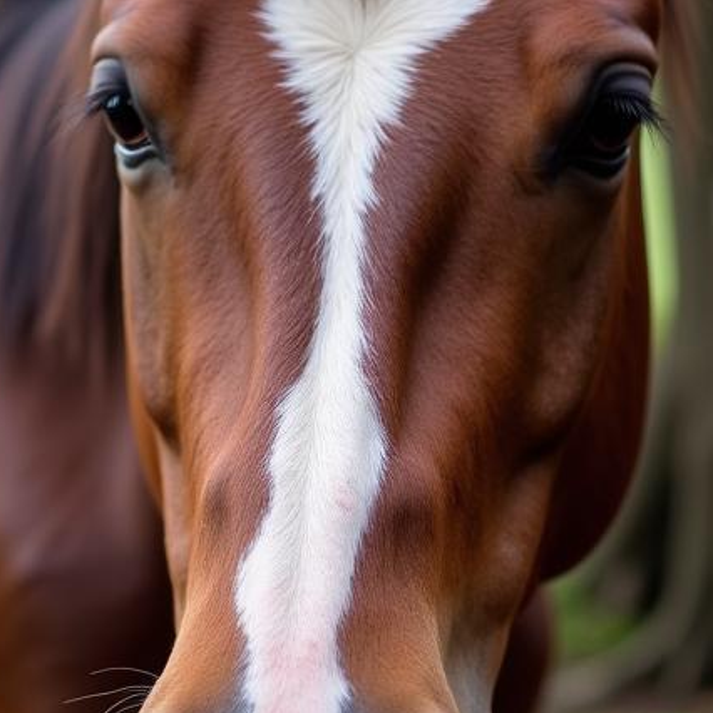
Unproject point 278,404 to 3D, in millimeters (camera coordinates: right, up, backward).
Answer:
(-55, -34, -1311)

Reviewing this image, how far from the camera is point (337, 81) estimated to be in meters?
1.47

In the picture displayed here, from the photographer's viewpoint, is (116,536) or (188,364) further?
(116,536)

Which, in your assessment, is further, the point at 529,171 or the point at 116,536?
the point at 116,536

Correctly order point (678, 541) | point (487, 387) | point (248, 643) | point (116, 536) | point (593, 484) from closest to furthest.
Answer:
1. point (248, 643)
2. point (487, 387)
3. point (593, 484)
4. point (116, 536)
5. point (678, 541)

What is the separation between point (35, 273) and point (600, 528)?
88 centimetres

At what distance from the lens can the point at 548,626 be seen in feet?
8.37

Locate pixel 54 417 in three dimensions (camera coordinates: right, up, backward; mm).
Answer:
(-378, -76, -2323)

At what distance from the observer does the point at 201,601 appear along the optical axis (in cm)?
124

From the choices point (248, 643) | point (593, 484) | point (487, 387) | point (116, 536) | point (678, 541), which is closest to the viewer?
point (248, 643)

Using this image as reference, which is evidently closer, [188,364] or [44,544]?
[188,364]

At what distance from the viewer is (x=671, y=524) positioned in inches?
280

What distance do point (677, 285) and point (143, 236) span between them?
5562 mm

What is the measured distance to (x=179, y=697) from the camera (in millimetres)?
1136

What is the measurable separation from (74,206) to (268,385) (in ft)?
3.17

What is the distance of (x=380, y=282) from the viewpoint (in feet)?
4.49

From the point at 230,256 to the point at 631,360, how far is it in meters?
0.51

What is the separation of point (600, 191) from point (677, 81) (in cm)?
84

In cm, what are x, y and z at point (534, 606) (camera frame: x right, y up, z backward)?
(23, -33, -243)

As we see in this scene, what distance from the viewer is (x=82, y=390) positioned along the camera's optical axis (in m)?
2.32

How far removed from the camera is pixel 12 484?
230 cm

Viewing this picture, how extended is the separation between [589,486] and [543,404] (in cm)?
27

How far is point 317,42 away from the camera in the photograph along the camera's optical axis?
1.49 metres
